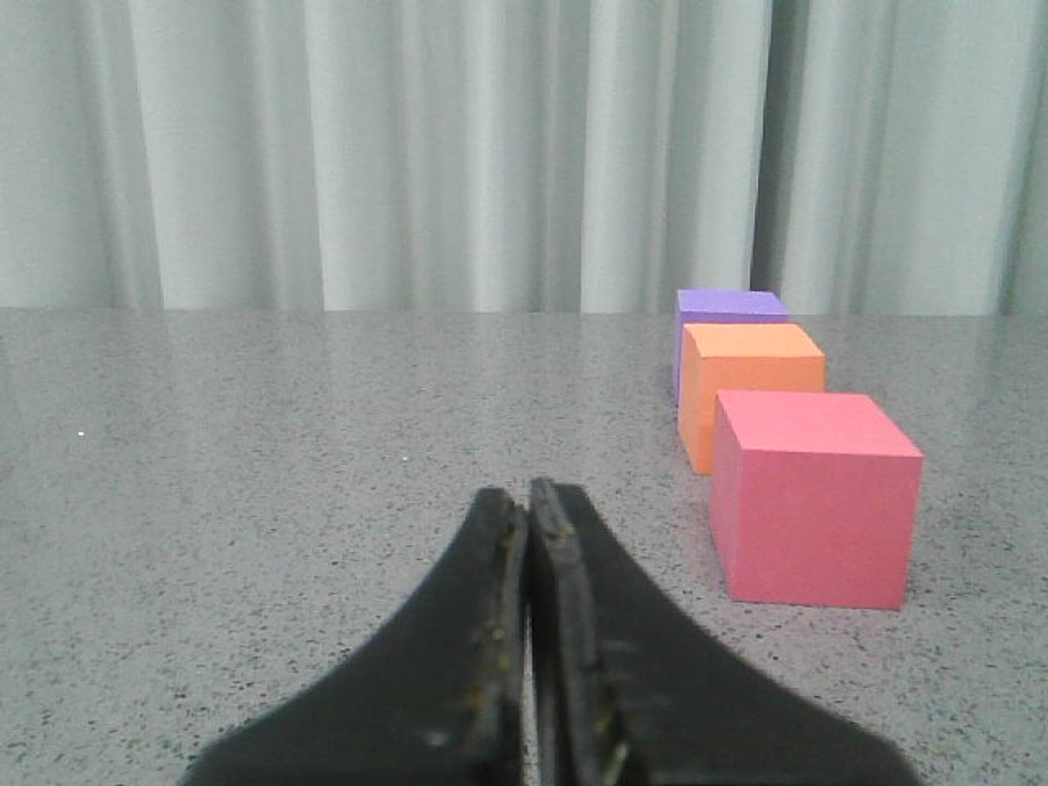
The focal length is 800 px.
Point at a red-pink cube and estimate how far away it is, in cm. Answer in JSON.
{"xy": [816, 474], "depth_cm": 27.7}
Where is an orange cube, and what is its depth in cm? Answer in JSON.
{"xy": [722, 356], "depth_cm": 37.8}
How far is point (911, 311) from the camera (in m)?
0.72
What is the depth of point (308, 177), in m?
0.71
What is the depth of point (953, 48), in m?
0.65
